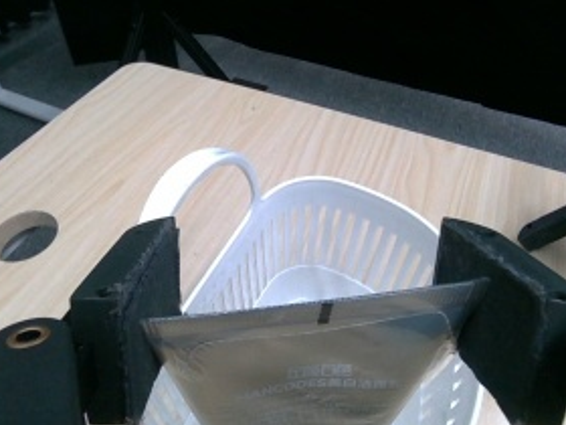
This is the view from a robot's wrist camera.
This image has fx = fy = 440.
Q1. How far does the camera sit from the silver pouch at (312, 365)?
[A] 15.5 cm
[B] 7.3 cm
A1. B

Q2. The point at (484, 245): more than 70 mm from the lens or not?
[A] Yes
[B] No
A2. A

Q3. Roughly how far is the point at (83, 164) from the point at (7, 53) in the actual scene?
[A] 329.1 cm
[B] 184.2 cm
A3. B

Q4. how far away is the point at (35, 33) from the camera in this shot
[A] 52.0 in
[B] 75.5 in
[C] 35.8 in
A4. B

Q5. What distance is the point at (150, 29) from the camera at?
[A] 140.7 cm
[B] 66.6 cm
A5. A

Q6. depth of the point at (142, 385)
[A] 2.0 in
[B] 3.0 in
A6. B

